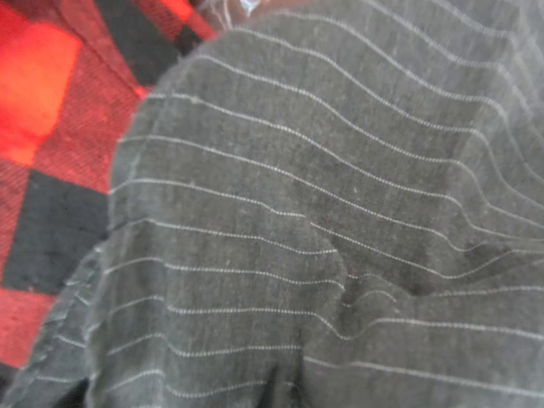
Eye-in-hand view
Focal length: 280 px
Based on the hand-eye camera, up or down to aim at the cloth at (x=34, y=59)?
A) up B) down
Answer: A) up
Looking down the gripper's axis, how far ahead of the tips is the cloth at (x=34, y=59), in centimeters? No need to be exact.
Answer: 3 cm.
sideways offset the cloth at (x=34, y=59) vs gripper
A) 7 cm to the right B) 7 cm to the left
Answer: B) 7 cm to the left
